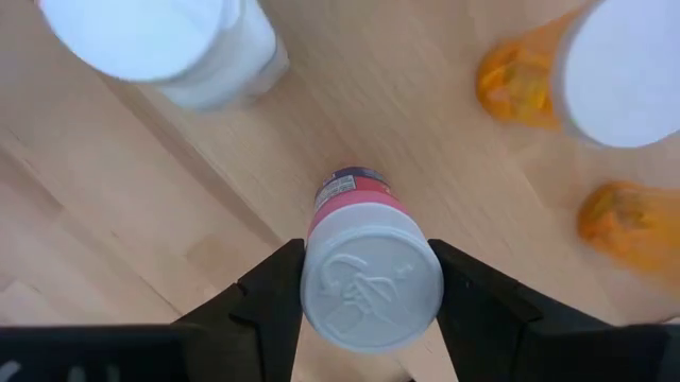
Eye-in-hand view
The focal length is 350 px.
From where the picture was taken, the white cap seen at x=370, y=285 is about 9 cm away.
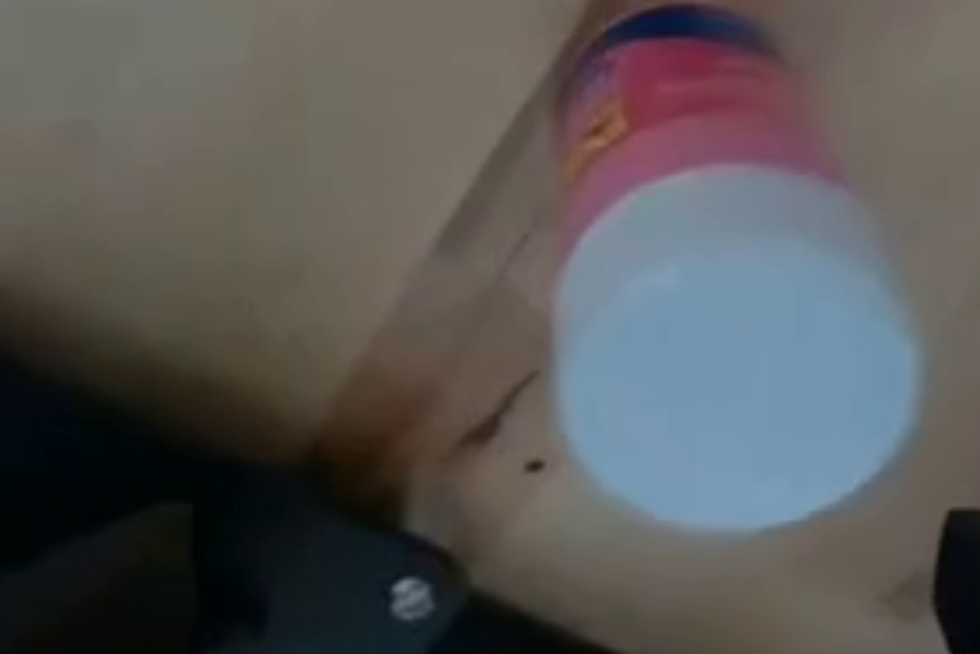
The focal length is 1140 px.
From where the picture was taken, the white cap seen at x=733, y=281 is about 11 cm away.
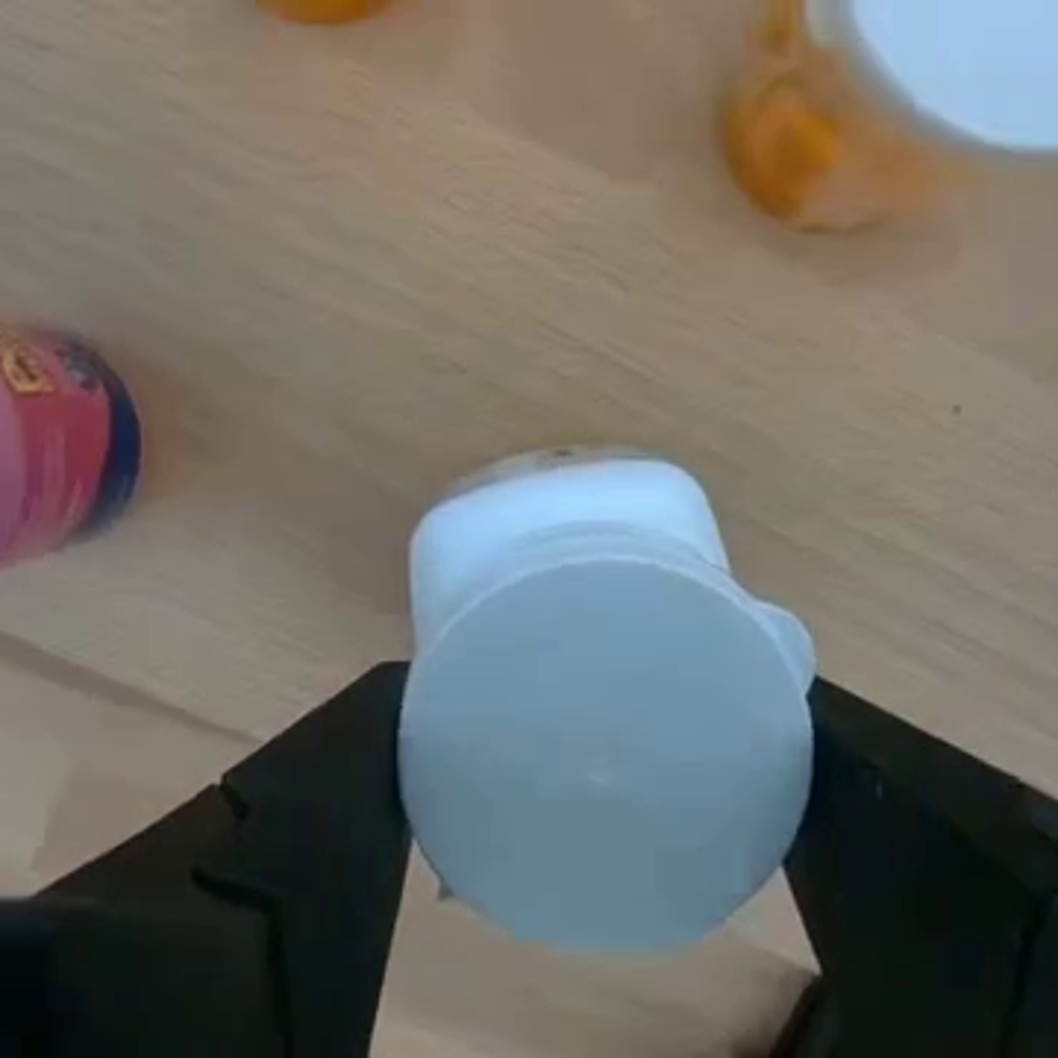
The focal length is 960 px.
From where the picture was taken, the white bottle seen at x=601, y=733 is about 9 cm away.
